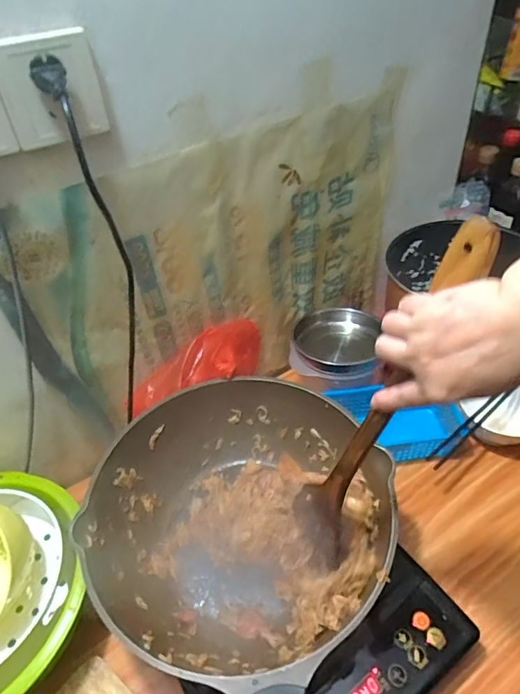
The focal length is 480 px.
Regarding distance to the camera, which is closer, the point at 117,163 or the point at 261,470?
the point at 117,163

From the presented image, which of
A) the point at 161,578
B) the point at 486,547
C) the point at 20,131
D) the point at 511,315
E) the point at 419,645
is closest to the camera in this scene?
the point at 511,315

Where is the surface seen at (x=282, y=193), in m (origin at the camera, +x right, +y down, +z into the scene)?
(0.030, -0.202, 0.630)

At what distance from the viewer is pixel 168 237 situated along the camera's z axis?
582mm

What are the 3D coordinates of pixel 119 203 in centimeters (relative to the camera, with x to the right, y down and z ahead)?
(-15.5, -15.9, 53.0)

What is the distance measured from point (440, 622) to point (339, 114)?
594 millimetres

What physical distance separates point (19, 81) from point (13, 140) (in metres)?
0.049

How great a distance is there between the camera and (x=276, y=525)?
1.751 ft

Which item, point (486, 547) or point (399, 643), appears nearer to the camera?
point (399, 643)

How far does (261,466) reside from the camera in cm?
62.5

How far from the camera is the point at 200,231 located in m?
0.598

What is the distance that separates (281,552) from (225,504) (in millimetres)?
96

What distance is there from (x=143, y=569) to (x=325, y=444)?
10.05 inches

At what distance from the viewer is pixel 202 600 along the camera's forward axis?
521 millimetres

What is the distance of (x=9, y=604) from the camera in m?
0.551

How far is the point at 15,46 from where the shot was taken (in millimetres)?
398

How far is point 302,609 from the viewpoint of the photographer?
475 millimetres

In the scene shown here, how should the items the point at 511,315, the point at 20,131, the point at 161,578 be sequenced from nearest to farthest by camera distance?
1. the point at 511,315
2. the point at 20,131
3. the point at 161,578

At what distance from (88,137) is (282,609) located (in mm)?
522

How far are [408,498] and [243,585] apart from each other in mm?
260

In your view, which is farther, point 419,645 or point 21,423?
point 21,423

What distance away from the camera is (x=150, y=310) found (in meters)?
0.629

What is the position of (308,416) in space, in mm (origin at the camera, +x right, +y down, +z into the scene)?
(62, 89, 609)
